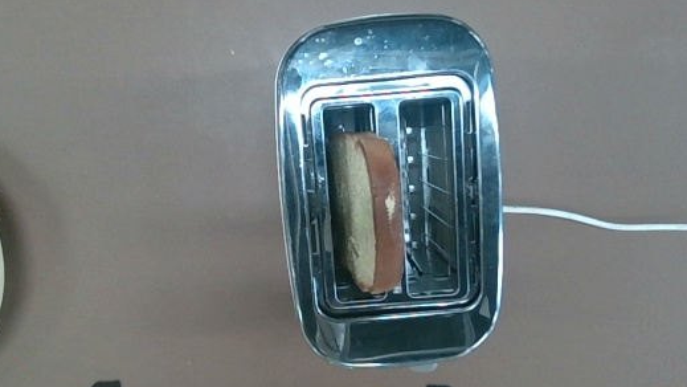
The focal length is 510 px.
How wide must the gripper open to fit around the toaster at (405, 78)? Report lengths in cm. 15.4 centimetres
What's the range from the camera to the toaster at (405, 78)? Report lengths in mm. 345 millimetres
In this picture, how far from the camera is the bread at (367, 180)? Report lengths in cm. 31.2 centimetres
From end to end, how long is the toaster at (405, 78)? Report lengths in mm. 248 millimetres
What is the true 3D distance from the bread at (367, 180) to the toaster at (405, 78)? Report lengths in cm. 8.3 centimetres
